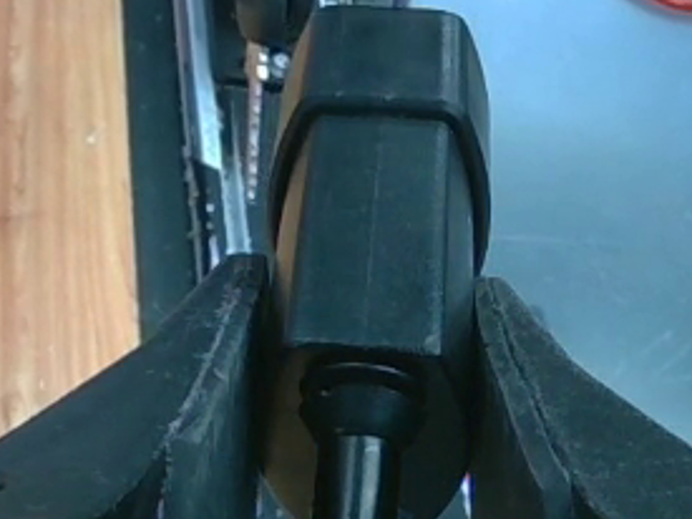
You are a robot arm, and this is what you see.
distance camera to point (x=242, y=449)	4.0 in.
depth at point (x=620, y=422)	3.7 in.
more distant: point (x=69, y=331) or point (x=660, y=404)	Point (x=660, y=404).
point (x=18, y=222) range from camera	19.8 in.
which nearer point (x=162, y=66) vs point (x=569, y=495)	Point (x=569, y=495).
